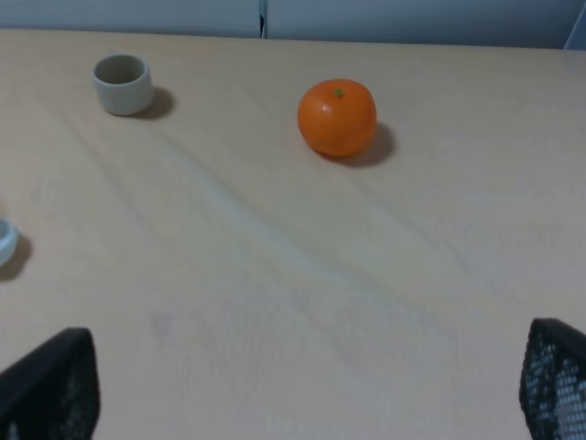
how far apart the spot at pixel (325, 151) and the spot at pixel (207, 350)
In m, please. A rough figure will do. Approximately 0.21 m
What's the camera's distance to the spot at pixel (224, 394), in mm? Approximately 385 mm
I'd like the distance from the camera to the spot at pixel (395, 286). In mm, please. Approximately 442 mm
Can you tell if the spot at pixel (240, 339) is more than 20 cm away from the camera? Yes
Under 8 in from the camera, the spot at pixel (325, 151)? No
